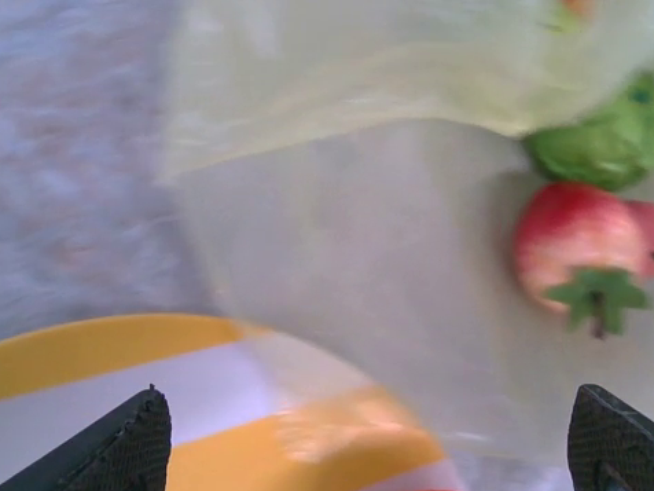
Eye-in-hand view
Input: Which side edge of the image is the red fruit at 579,248 close to, right or left?
Output: right
Input: If the goal is to get the red fruit at 579,248 farther from the photo's vertical midline, should I tap its right or left side?
Output: left
